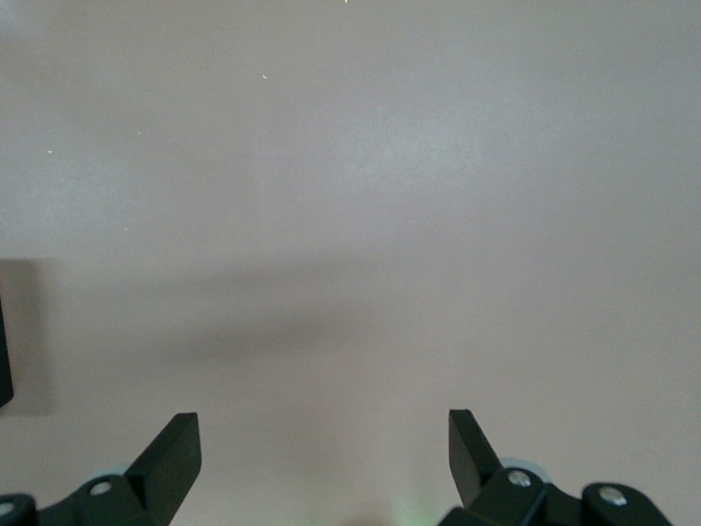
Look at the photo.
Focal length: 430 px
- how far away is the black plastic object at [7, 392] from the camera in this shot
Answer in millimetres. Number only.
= 659
